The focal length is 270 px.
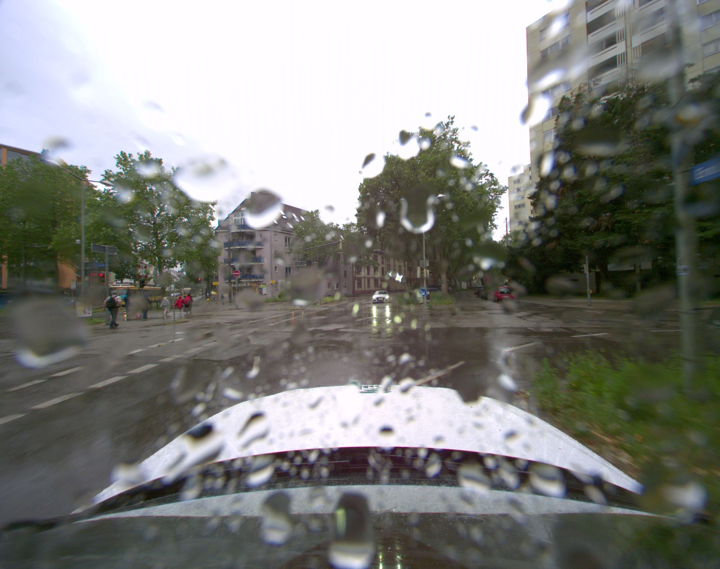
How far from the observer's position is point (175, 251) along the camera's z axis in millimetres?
25734

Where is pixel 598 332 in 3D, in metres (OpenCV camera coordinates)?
(6.80, 1.44, 7.85)

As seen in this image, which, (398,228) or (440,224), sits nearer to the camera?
(440,224)

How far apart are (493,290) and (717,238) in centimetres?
1500

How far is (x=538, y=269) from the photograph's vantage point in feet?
104

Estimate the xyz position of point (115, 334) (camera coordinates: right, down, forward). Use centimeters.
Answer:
(-919, 188, 994)

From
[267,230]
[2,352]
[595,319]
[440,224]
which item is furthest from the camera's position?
[267,230]

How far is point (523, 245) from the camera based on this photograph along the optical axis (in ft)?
106

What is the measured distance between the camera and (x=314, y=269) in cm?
5427

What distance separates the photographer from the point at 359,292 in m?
66.7

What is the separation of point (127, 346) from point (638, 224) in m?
28.8

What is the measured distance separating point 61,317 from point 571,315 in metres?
27.7

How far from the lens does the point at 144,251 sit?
30.6m

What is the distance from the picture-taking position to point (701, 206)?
18.1m

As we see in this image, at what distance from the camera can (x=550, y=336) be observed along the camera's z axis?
7.44 metres

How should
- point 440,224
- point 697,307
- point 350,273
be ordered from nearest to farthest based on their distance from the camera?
point 697,307, point 440,224, point 350,273

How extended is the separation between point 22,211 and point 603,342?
170ft

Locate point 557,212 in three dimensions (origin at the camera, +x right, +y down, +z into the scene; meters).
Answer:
(16.30, -5.91, 22.82)

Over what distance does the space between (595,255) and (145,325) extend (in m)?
32.8

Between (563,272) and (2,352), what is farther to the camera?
(563,272)

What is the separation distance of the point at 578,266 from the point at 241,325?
3231 centimetres

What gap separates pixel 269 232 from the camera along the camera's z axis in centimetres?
4557

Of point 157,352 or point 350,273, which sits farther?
point 350,273
